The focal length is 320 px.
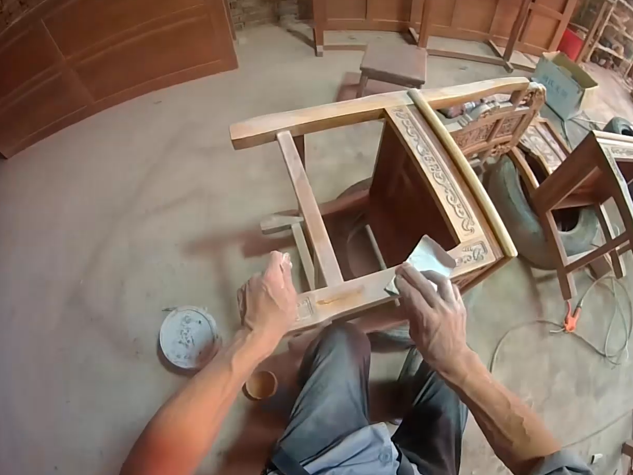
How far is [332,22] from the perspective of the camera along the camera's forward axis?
184.4 cm

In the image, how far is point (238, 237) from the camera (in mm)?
1156

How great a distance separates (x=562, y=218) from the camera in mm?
1148

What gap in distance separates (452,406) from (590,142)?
840mm

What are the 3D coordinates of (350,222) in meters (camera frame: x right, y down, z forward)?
(0.105, -0.047, 0.995)

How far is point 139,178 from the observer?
1340mm

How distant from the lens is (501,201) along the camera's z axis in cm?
109.7

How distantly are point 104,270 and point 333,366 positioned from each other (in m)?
1.118

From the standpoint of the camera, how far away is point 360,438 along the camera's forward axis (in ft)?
1.469

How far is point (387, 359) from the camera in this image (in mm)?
929

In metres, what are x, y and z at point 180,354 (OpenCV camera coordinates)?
(-0.409, 0.352, 0.857)

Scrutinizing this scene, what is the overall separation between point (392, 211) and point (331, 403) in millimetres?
573

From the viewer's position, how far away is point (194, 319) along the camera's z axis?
0.887 meters

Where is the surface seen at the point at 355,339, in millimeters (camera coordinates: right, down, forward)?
(74, 190, 575)

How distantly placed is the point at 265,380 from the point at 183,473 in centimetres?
70.0

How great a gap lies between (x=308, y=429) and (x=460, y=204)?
0.476 m

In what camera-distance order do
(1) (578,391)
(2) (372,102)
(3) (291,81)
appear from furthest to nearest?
(3) (291,81), (1) (578,391), (2) (372,102)

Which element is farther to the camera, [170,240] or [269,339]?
[170,240]

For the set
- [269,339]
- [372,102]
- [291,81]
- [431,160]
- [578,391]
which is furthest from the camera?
[291,81]

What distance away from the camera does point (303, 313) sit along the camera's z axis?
44.6cm

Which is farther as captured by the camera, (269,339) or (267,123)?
(267,123)

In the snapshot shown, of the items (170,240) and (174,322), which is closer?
(174,322)

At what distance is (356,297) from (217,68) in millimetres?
1665
